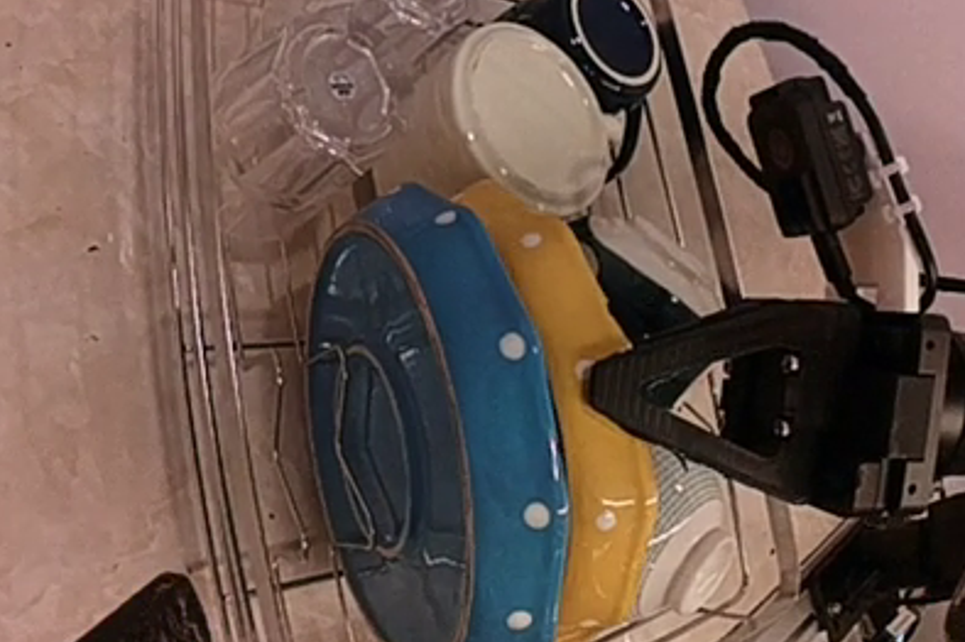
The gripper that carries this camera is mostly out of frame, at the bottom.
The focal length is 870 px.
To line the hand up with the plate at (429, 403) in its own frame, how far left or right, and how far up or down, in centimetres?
left 4.2 centimetres / down 8.2 centimetres

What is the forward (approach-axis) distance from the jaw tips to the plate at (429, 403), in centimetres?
14.0 centimetres

